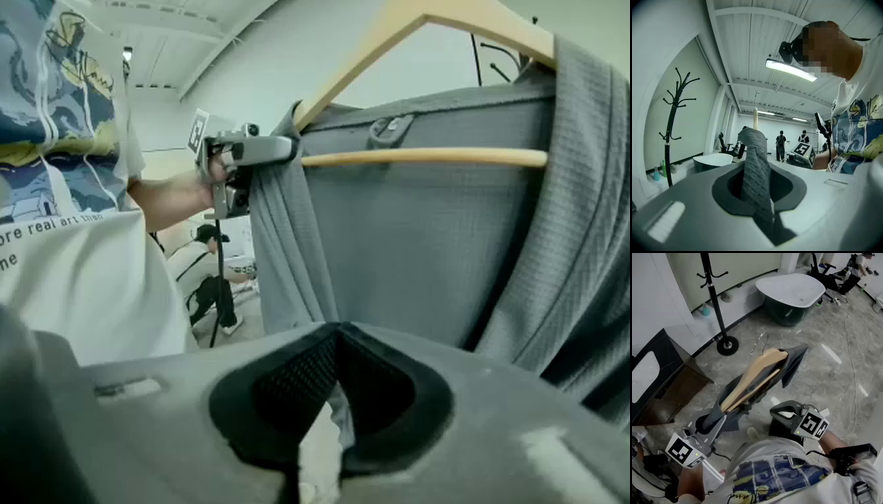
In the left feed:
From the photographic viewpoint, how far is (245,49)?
1346mm

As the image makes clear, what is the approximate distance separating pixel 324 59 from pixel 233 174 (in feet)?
4.606

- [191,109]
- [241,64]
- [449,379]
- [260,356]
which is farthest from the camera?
[191,109]

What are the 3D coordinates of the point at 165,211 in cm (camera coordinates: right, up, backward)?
(-26.2, 6.3, -30.8)

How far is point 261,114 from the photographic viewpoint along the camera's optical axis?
144.2 cm

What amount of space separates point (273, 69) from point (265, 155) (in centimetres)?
176.4

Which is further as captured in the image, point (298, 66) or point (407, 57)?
point (298, 66)

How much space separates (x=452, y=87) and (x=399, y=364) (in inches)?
47.39

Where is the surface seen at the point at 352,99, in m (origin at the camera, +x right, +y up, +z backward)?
(0.208, 0.903, -0.966)

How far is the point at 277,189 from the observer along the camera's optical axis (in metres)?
0.207

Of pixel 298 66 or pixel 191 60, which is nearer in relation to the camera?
pixel 298 66

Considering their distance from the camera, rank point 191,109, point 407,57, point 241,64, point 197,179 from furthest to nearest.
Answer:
1. point 191,109
2. point 241,64
3. point 407,57
4. point 197,179

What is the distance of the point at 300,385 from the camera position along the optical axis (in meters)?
0.084

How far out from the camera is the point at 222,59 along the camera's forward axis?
1.573m

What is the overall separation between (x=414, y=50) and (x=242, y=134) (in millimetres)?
1175

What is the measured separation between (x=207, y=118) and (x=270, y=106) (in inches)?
61.24

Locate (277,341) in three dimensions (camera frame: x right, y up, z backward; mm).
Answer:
(-17, -40, -90)

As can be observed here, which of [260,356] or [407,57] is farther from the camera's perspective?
[407,57]

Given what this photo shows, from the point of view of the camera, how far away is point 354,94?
3.114 ft

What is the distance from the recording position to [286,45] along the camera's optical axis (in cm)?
109.2

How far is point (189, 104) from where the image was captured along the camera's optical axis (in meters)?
2.222

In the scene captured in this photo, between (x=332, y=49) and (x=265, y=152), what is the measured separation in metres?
1.428

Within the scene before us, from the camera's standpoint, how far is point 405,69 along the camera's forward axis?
0.732 m
